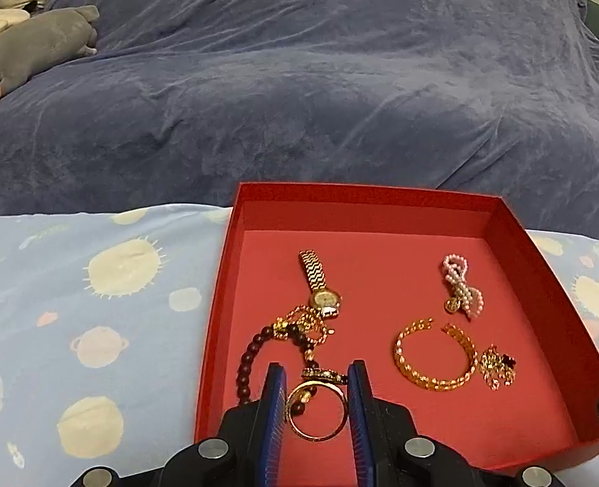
Input: Next: the blue cover at (318, 69) or the red tray at (528, 260), which is closer to the camera?
Output: the red tray
Input: Next: the gold watch at (322, 284) or the small gold charm at (497, 367), which is closer to the camera?
Output: the small gold charm
Input: Next: pixel (388, 160) or pixel (48, 390), which is closer to the camera?
Output: pixel (48, 390)
Input: Next: pixel (61, 429) or pixel (461, 8), which is closer to the camera?
Output: pixel (61, 429)
Input: Next: pixel (361, 394) or pixel (240, 254), which is closer to the camera?
Output: pixel (361, 394)
Input: How far away from the viewer does pixel (494, 312) sit in millimetres?
Output: around 277 millimetres
